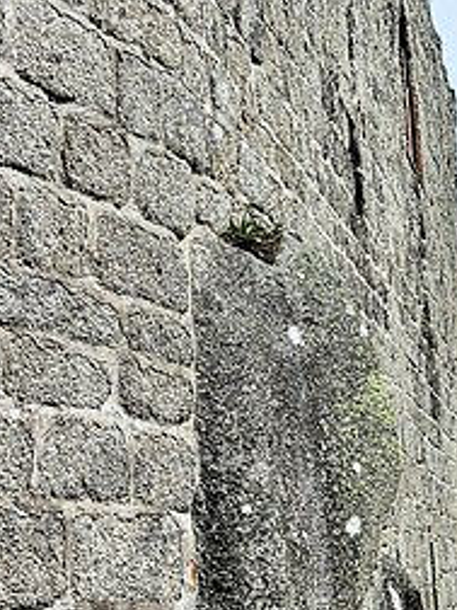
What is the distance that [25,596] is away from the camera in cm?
271

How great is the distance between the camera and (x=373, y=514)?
4228 mm

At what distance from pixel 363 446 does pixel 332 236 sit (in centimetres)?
124

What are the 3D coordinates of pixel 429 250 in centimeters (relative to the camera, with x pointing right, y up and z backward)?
(133, 36, -870)

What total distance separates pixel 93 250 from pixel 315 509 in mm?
1176

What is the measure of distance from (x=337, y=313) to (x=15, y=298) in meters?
1.76

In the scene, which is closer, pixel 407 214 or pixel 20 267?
pixel 20 267

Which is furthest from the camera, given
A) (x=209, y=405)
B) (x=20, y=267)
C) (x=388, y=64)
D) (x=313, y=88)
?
(x=388, y=64)

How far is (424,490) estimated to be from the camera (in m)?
7.32

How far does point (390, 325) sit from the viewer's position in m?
6.77

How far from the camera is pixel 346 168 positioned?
5784mm

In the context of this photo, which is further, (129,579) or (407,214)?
(407,214)

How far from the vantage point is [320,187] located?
5089mm

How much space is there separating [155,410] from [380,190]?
3.76 meters

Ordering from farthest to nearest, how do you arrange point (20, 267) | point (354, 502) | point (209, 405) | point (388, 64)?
1. point (388, 64)
2. point (354, 502)
3. point (209, 405)
4. point (20, 267)

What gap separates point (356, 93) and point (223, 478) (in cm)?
324

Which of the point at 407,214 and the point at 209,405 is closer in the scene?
the point at 209,405

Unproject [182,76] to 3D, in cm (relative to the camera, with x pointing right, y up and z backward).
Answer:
(-12, 61, -350)

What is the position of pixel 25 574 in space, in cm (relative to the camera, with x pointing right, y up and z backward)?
(-41, -55, -272)

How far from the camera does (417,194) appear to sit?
8376 millimetres

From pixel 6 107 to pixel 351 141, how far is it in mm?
3296

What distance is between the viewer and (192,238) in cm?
347

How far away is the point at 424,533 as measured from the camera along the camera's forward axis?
7053mm
